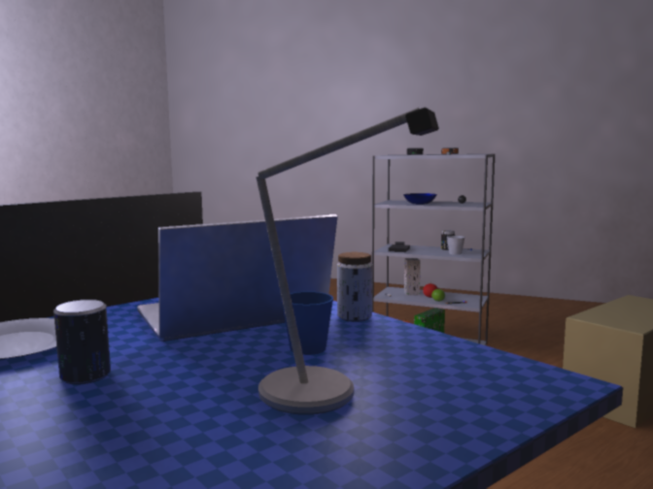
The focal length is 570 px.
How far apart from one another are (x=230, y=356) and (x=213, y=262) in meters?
0.169

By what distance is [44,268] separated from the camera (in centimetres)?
143.1

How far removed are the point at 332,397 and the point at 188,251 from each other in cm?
37.7

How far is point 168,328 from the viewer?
0.998m

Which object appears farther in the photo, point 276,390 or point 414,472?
point 276,390

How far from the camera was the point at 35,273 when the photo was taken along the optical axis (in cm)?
141.8

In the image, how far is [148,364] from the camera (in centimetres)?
89.6

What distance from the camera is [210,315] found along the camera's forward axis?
1029 millimetres

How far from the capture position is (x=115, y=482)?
0.575 metres

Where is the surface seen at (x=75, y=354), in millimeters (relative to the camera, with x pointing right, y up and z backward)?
(-362, -159, -804)

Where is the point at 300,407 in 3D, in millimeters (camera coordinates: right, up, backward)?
(-33, -206, -723)

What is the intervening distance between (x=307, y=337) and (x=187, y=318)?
23.1cm

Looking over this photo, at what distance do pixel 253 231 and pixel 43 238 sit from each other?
72.4cm

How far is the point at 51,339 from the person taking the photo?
1.002 m

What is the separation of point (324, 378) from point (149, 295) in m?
0.977

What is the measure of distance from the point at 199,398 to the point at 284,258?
0.352 meters

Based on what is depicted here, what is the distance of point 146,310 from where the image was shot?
1.154 m

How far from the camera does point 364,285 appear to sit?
1.109 meters

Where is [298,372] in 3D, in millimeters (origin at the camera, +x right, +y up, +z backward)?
(-38, -175, -781)
